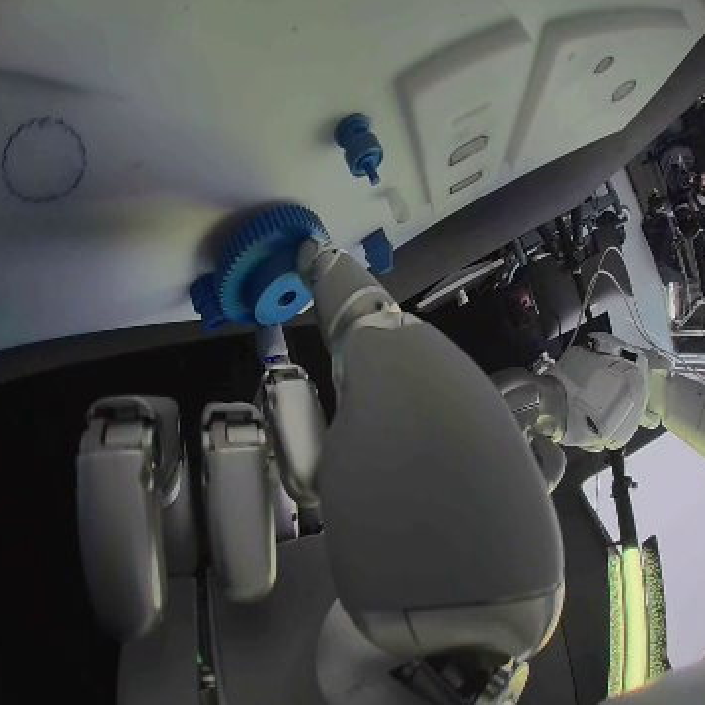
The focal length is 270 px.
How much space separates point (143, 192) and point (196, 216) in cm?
2.7

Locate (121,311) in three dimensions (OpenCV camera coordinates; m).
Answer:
(-0.123, -0.020, 0.111)

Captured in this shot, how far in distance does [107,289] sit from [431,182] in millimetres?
176

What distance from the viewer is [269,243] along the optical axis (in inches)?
4.55

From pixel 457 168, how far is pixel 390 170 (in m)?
0.043

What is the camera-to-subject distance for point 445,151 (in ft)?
0.386

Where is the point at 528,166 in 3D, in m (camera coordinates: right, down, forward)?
(0.151, -0.130, 0.184)

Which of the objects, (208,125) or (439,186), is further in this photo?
(439,186)

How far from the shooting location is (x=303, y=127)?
0.082 metres

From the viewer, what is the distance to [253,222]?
0.111 metres

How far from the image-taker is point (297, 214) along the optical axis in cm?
11.9

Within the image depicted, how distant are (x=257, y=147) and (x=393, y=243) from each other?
7.05 inches

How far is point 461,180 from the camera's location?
0.510ft

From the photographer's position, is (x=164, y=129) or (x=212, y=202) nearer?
(x=164, y=129)

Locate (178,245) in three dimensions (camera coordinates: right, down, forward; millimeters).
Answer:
(-76, -39, 100)

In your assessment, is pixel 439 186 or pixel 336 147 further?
pixel 439 186

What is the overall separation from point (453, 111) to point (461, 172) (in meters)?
0.060

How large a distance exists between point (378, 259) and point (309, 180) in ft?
0.311

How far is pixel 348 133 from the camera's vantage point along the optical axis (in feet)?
0.291

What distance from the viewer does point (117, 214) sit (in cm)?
6.4

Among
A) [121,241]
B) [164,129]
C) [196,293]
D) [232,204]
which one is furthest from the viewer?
[196,293]

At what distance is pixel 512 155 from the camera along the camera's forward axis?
15.0 cm

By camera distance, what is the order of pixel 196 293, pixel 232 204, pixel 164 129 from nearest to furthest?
pixel 164 129
pixel 232 204
pixel 196 293
